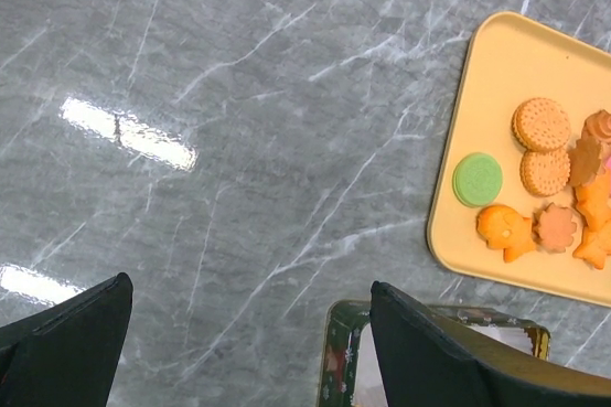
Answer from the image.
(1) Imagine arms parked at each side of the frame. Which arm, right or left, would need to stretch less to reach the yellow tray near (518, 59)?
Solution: right
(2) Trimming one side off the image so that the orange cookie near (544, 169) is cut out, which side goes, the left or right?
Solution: right
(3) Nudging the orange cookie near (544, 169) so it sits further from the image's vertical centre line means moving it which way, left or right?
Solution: right
